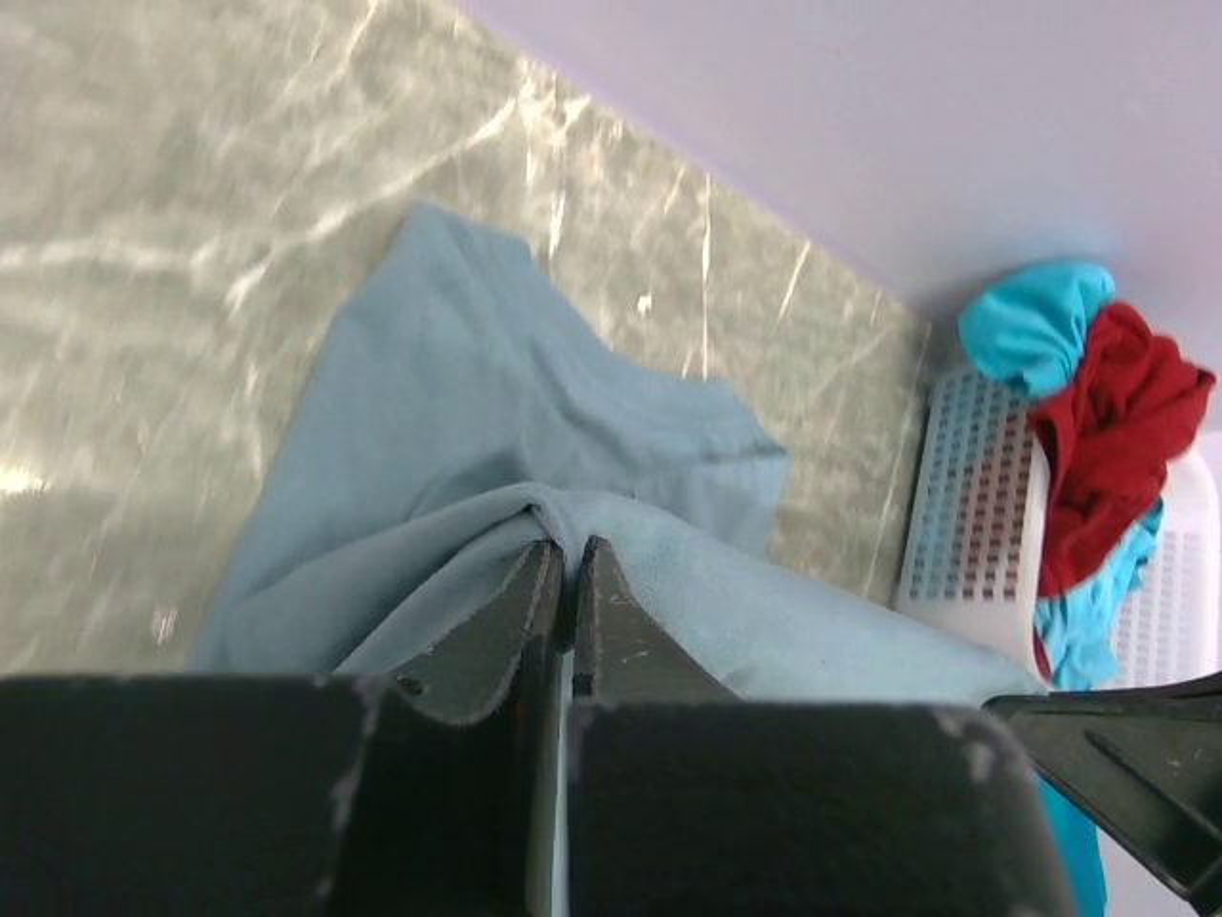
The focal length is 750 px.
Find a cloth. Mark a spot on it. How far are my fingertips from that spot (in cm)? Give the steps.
Where the fingertips would meet: at (578, 552), depth ≈ 14.9 cm
Cloth: at (1024, 329), depth ≈ 44.9 cm
Ahead = object depth - fingertip depth = 44.9 - 14.9 = 30.0 cm
Right of the fingertips ≈ 25.8 cm
Down from the fingertips ≈ -9.9 cm
Total distance = √(ahead² + right² + down²) = √(30.0² + 25.8² + (-9.9)²) = 40.8 cm
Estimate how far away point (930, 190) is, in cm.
41.2
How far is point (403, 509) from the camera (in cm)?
29.1
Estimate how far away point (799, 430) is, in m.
0.455
